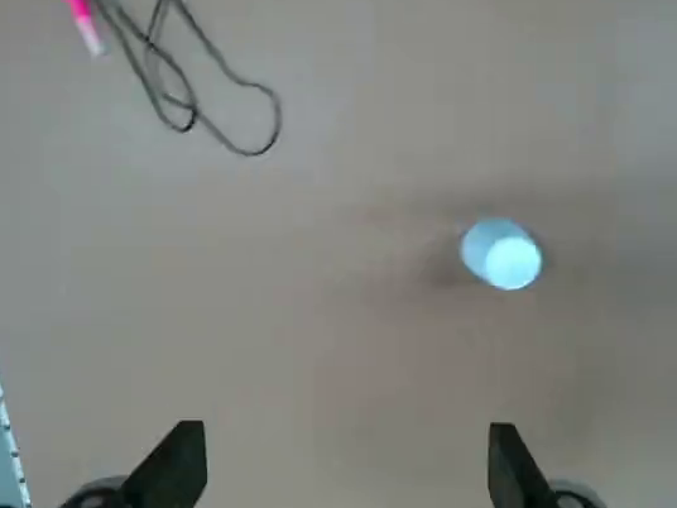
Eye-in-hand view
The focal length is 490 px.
The left/right displacement of the blue IKEA cup relative to the tool tip is 5.1 inches right.
The approach-axis offset between the TCP and the blue IKEA cup is 13.9 inches.
Pointing the TCP at the blue IKEA cup means moving it in the image up.
